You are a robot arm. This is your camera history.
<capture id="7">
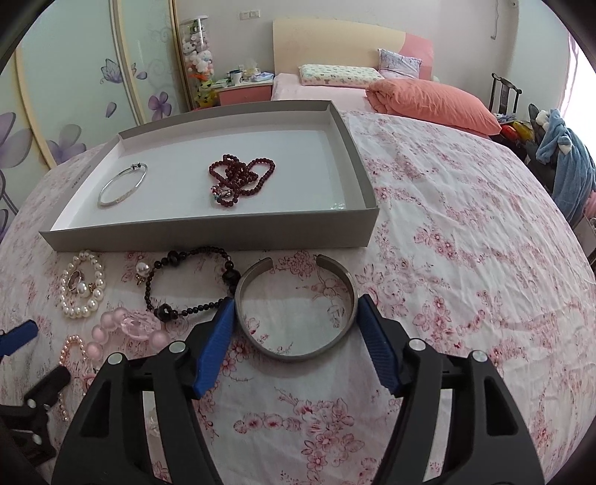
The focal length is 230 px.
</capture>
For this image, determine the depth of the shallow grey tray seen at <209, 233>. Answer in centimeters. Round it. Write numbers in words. Thirteen centimetres.
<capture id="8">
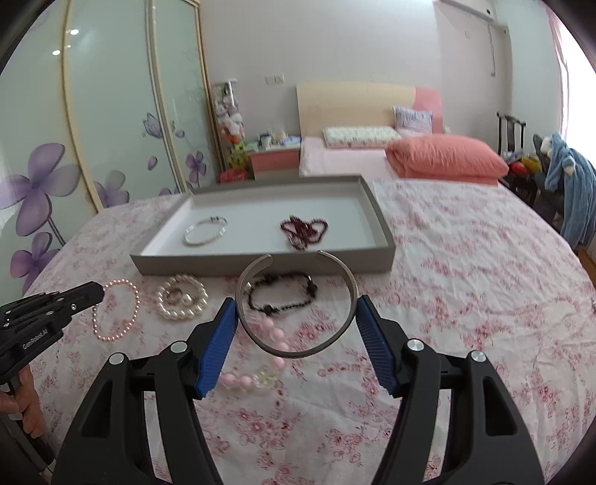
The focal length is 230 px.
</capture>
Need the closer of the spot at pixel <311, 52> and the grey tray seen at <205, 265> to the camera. The grey tray seen at <205, 265>.
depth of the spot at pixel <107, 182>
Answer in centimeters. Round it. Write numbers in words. Eighty-five centimetres.
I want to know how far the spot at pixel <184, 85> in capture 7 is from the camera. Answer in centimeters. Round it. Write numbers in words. One hundred sixty-one centimetres.
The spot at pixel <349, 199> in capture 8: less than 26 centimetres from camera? No.
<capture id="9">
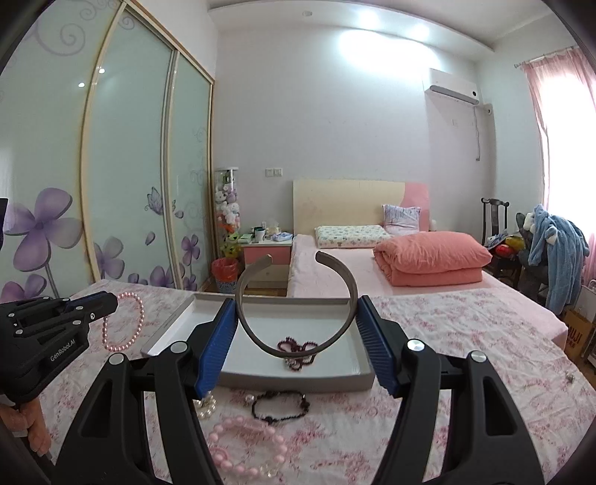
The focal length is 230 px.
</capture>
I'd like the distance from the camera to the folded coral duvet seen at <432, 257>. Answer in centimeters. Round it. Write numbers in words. One hundred eleven centimetres.
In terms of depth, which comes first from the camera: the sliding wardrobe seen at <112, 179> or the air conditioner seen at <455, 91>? The sliding wardrobe.
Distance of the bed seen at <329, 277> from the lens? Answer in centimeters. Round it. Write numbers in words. One hundred thirty-six centimetres.
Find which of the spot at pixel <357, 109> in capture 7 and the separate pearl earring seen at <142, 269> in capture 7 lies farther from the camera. The spot at pixel <357, 109> in capture 7.
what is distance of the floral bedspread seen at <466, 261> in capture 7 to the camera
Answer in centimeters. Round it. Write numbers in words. Fourteen centimetres.
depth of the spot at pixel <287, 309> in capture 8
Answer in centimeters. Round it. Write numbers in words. Twenty-one centimetres.
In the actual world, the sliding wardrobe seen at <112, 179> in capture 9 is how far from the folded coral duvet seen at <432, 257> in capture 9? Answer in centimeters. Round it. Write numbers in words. One hundred eighty-two centimetres.
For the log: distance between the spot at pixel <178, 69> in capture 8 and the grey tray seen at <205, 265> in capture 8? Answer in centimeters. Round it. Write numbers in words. One hundred ninety-nine centimetres.
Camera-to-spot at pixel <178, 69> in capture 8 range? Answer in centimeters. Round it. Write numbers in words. One hundred twenty-nine centimetres.
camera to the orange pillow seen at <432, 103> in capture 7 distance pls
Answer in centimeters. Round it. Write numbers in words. Seventy-nine centimetres.
